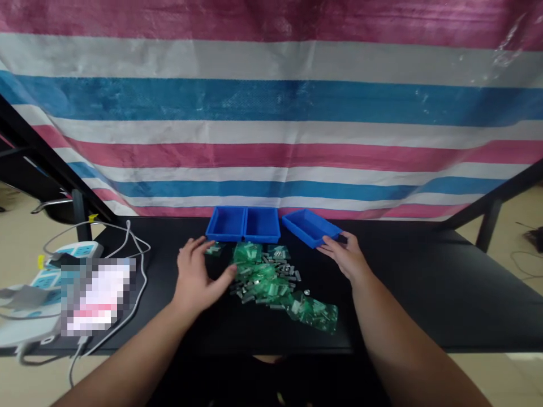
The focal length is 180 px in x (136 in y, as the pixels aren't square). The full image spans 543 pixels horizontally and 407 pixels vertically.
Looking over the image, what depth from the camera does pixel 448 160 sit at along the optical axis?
0.458 meters

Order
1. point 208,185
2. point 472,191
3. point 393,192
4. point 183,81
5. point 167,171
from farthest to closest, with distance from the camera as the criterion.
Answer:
point 472,191 → point 393,192 → point 208,185 → point 167,171 → point 183,81

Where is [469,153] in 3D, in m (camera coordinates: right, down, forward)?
(0.452, -0.152, 0.451)

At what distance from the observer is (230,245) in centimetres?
47.3

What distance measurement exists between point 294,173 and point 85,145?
0.473 meters

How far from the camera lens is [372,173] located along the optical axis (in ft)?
1.526

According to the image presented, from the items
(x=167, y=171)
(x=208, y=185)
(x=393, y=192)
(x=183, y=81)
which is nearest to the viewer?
(x=183, y=81)

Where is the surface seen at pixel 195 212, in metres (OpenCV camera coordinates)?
(-0.251, 0.037, 0.563)

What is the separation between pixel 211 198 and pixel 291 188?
0.236 meters

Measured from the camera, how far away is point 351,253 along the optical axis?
1.347 feet

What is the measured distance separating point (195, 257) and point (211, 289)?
76mm

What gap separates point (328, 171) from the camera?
45.7 cm

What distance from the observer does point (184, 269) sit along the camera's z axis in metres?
0.315

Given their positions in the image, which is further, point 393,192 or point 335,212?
point 335,212

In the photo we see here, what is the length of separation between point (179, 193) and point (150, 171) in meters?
0.107

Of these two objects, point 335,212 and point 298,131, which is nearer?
point 298,131

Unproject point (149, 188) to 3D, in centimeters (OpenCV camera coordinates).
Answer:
(-32.8, -5.4, 44.5)

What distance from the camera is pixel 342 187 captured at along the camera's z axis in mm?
487

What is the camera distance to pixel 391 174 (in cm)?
47.0

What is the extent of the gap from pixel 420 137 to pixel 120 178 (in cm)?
69.6

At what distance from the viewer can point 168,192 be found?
46.5 centimetres

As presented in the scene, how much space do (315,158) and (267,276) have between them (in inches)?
14.36

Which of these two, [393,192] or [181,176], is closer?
[181,176]
